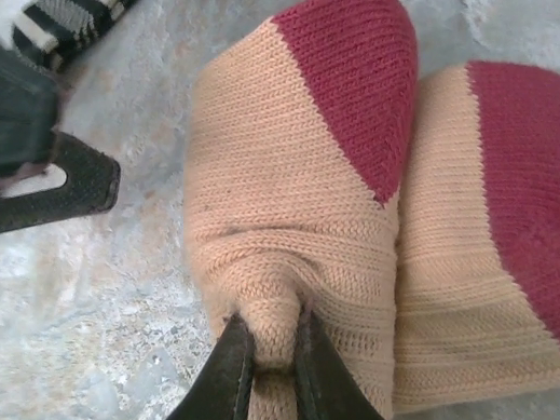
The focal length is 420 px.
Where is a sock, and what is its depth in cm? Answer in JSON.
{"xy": [502, 295], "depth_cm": 8.6}
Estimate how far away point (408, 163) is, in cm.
10.2
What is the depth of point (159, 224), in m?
0.171
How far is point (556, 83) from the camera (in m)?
0.101
